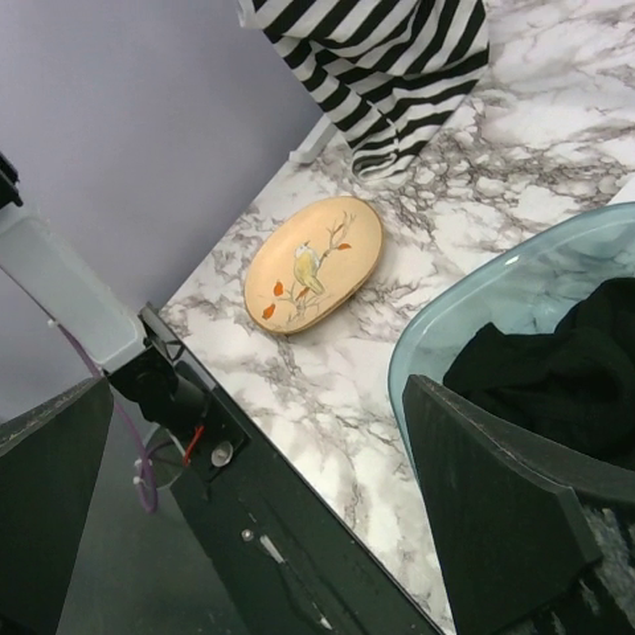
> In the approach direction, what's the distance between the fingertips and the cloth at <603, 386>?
65 mm.
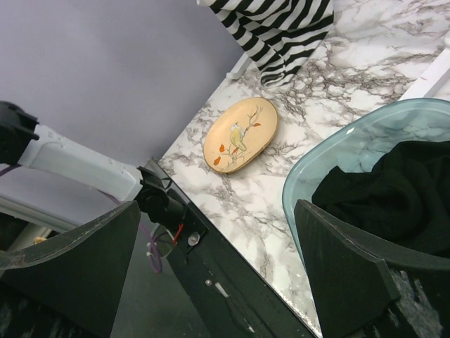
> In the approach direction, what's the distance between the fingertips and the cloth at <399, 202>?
64 mm.
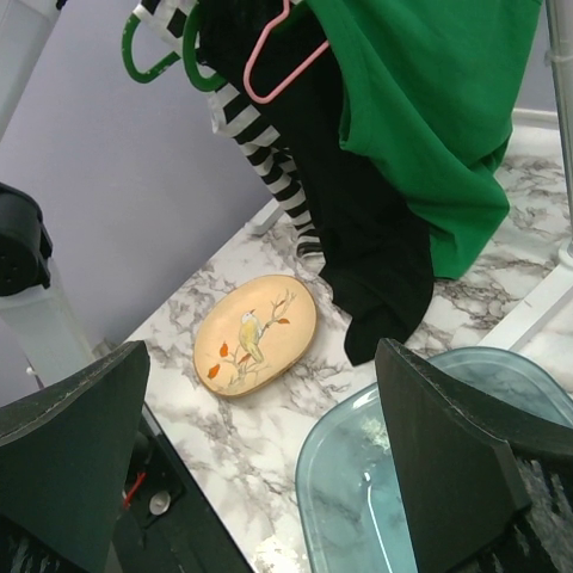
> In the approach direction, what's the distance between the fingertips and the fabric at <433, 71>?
400 mm.
